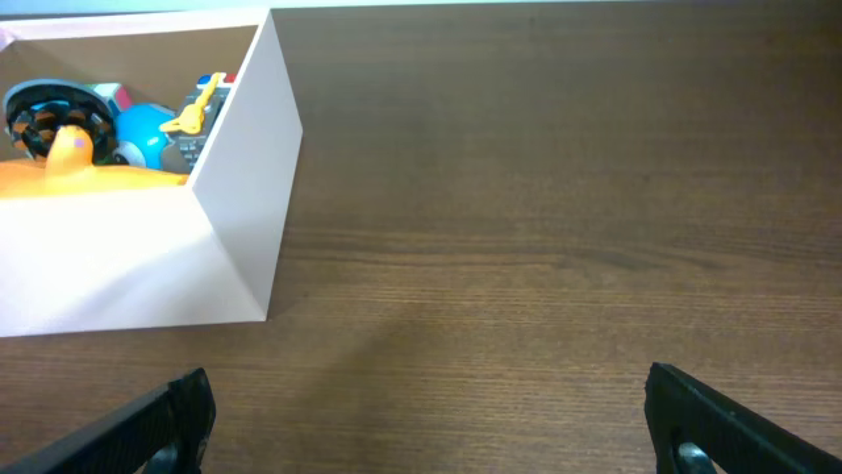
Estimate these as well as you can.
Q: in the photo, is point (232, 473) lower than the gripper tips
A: yes
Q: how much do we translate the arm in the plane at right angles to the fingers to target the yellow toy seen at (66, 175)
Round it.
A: left 20 cm, then up 0 cm
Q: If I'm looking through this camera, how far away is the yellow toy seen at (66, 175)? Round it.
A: 24 cm
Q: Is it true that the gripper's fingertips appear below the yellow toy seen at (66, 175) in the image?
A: yes
